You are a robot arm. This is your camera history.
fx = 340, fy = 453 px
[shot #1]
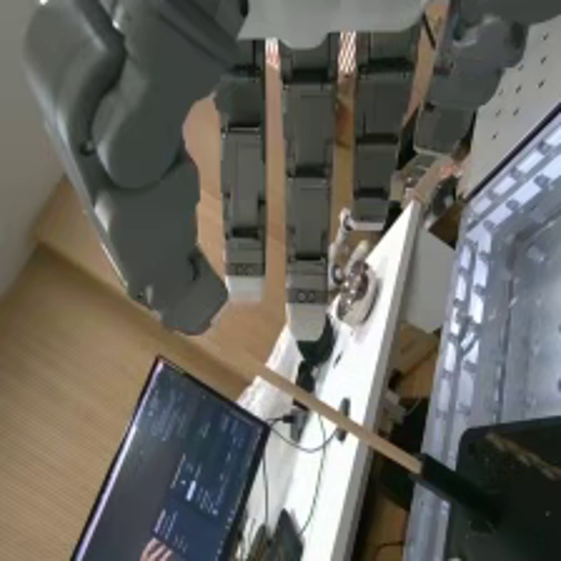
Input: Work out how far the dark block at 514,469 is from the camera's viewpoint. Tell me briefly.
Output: 0.170 m, roughly.
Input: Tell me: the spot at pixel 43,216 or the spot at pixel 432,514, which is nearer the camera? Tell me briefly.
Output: The spot at pixel 432,514, by the look of it.
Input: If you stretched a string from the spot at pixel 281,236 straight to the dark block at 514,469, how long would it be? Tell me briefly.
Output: I'd say 3.068 m.
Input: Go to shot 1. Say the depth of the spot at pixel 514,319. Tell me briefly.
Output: It's 0.226 m away.
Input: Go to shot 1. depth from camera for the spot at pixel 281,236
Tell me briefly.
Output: It's 3.213 m away.
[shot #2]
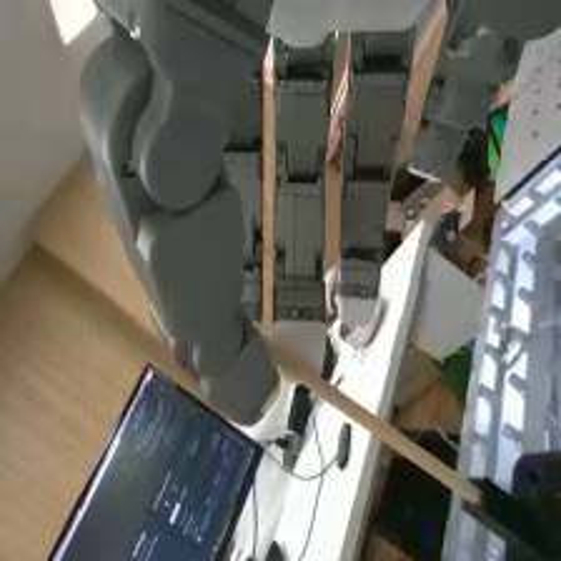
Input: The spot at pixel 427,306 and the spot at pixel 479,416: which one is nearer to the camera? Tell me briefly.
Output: Looks like the spot at pixel 479,416.
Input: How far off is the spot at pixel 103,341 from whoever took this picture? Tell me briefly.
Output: Close to 2.560 m.
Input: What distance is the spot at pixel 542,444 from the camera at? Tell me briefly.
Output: Depth: 0.184 m.
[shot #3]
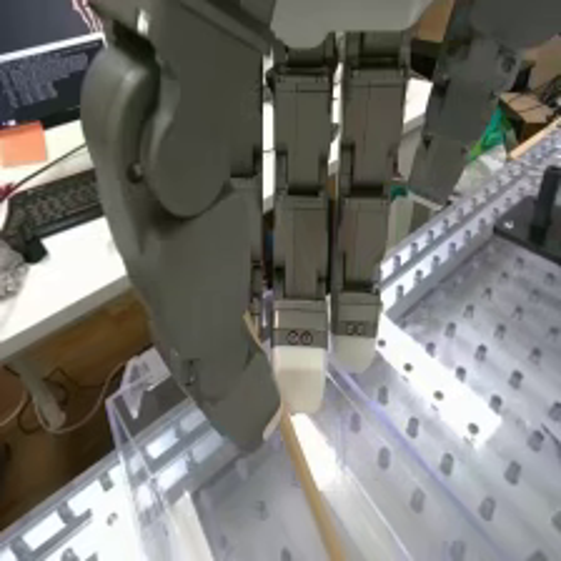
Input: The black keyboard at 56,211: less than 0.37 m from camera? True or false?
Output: false
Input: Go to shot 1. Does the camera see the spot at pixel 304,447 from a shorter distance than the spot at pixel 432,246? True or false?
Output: false
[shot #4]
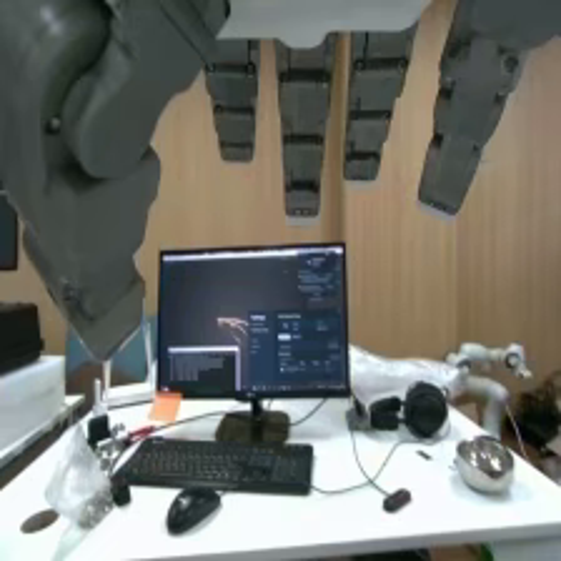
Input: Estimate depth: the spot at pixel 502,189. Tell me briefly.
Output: It's 2.944 m away.
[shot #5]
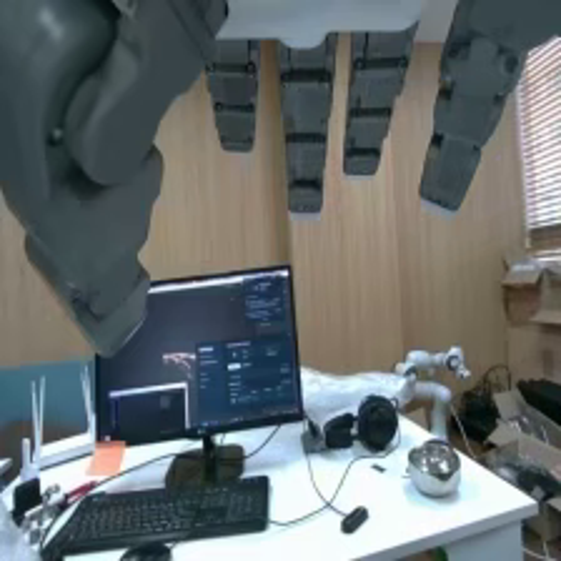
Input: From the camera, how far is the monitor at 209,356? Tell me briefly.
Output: Roughly 0.948 m from the viewpoint.
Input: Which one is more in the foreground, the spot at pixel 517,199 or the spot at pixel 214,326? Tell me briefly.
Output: Looks like the spot at pixel 214,326.
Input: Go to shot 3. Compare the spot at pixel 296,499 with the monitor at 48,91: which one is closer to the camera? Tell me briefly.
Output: That would be the spot at pixel 296,499.
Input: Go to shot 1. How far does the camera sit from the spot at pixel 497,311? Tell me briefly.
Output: Looks like 0.246 m.
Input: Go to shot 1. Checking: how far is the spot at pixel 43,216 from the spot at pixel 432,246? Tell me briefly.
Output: It comes to 2.747 m.
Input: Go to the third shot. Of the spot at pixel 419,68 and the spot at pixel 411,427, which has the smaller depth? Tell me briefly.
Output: The spot at pixel 411,427, I think.
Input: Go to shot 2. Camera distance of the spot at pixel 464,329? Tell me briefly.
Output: Roughly 0.666 m.
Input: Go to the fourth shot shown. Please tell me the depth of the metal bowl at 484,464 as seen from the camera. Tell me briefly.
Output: About 0.720 m from the camera.
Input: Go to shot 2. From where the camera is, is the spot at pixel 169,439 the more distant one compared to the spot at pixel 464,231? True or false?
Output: false
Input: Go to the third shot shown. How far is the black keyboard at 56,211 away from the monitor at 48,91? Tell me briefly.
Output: 0.225 m or so.
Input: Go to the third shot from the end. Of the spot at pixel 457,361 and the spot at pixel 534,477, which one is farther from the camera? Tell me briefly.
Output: The spot at pixel 457,361 is further away.
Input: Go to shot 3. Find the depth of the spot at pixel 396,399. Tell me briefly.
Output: The spot at pixel 396,399 sits about 0.232 m away.
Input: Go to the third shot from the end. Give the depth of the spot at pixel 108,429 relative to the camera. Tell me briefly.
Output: I'd say 1.238 m.
